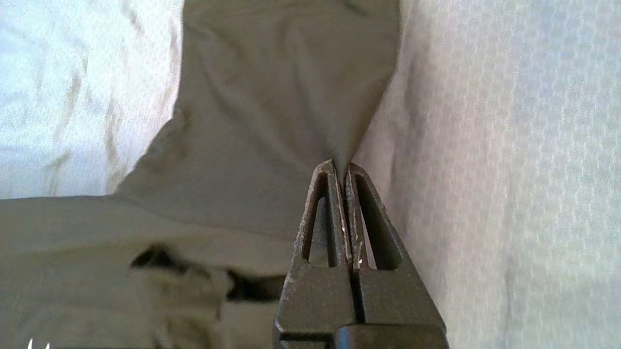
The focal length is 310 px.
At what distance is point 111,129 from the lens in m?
0.30

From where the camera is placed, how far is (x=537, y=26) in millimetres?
180

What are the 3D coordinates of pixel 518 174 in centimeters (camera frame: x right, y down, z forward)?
(12.0, -0.2, 17.9)

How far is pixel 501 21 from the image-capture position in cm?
18.8

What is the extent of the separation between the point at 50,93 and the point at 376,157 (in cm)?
35.5

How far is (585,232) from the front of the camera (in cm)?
16.3

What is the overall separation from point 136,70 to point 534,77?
32.6 cm

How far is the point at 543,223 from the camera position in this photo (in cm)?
17.1

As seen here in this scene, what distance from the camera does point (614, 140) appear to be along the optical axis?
16.4 centimetres

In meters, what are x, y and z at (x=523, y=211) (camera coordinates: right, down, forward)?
(0.121, 0.019, 0.175)

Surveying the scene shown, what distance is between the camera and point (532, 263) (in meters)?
0.17

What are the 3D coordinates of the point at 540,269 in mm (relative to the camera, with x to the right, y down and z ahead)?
(126, 50, 168)

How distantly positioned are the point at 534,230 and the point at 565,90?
8.1 cm

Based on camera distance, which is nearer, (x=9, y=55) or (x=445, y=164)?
(x=445, y=164)

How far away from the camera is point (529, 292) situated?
16.9 cm

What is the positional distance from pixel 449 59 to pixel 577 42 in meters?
0.07

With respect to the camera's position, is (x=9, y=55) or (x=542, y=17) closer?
(x=542, y=17)

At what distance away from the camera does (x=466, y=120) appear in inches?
7.55

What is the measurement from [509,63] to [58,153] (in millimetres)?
404

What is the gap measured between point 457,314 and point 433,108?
0.12 meters
